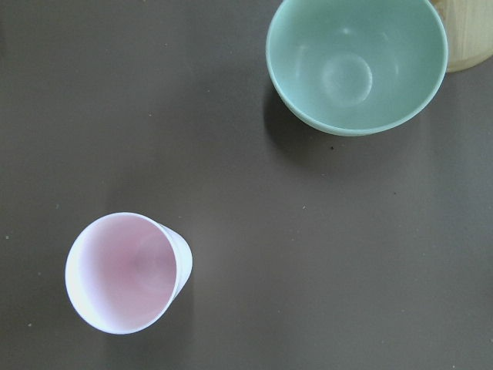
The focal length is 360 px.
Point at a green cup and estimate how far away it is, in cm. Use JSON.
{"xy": [357, 65], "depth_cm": 31.3}
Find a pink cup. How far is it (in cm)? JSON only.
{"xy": [129, 265], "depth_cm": 30.9}
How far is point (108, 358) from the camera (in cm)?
30.5
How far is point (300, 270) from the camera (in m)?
0.30
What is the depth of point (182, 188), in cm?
32.1
